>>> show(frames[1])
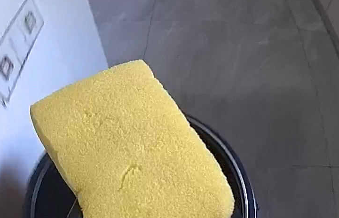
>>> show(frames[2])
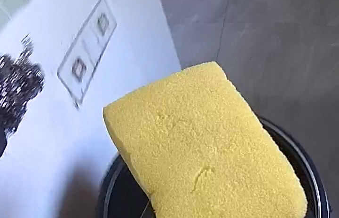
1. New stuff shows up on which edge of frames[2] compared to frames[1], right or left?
Left.
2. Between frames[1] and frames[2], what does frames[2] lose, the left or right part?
Right.
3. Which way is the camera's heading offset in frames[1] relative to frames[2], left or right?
Right.
